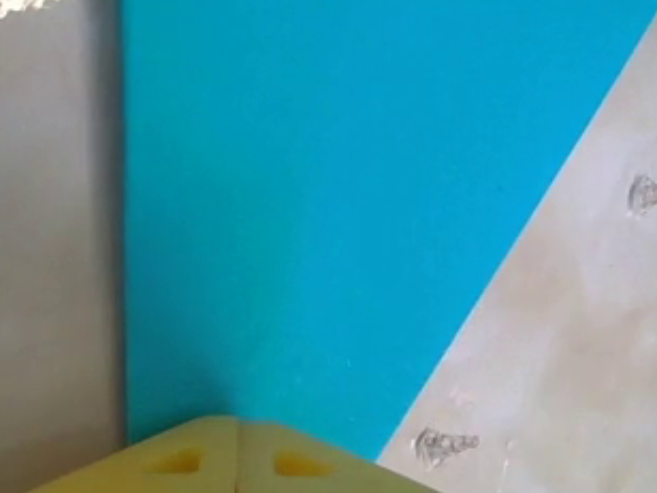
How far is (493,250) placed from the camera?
119 millimetres

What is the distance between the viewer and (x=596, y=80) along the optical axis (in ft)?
0.411

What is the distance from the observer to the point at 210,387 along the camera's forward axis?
0.094 m

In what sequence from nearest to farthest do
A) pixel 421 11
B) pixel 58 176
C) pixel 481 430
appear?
1. pixel 58 176
2. pixel 421 11
3. pixel 481 430

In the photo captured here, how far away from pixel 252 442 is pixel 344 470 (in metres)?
0.010

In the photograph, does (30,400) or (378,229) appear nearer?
(30,400)

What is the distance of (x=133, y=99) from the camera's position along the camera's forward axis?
0.080 metres

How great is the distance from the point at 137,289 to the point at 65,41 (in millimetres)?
26

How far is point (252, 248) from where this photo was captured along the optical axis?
0.306 feet

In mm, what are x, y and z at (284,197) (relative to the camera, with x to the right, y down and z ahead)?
(-5, -6, 95)

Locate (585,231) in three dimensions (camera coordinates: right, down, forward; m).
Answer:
(0.038, -0.003, 0.131)

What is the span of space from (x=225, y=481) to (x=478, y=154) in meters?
0.056

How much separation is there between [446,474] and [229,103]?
0.065 metres

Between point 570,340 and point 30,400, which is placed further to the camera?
point 570,340

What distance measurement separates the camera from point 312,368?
103mm

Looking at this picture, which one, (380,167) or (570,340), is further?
(570,340)

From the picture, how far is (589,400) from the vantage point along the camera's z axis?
0.141m

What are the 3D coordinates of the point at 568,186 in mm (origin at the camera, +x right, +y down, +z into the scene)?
(35, -9, 126)

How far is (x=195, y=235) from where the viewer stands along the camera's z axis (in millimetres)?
88

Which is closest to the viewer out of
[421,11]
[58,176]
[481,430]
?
[58,176]

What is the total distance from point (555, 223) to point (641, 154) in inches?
0.83

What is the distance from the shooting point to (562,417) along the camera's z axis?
138 mm
